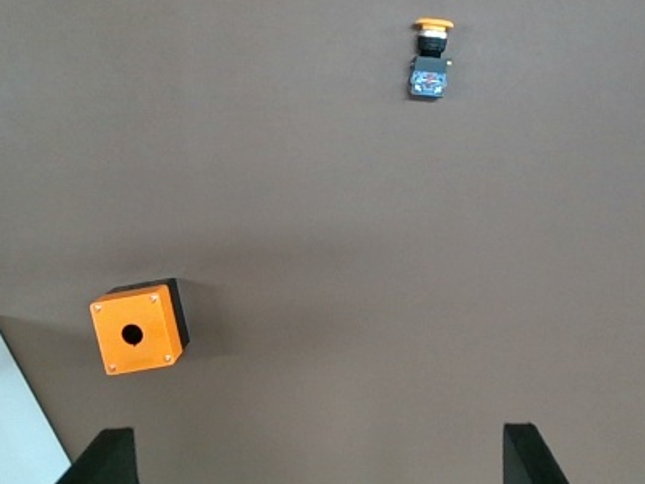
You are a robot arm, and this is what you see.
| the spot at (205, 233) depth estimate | 687 millimetres |
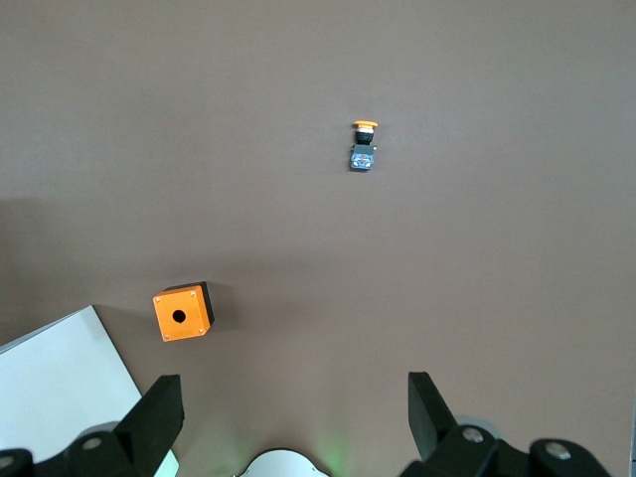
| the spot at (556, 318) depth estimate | 694 millimetres |
